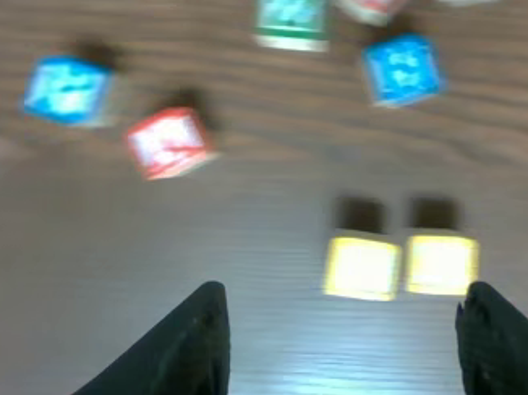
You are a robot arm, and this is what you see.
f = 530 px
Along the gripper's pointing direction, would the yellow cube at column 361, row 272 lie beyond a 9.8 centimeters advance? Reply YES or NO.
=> YES.
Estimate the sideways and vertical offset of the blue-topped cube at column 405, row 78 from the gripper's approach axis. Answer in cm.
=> Move the gripper 3.6 centimeters right and 2.8 centimeters down.
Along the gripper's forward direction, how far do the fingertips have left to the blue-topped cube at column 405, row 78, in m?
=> The blue-topped cube at column 405, row 78 is 0.193 meters ahead.
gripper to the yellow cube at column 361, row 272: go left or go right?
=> That's right.
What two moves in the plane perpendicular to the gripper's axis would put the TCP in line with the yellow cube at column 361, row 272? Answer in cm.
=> Aligning the claw with the yellow cube at column 361, row 272 in gripper coordinates takes 1.2 centimeters right and 11.7 centimeters down.
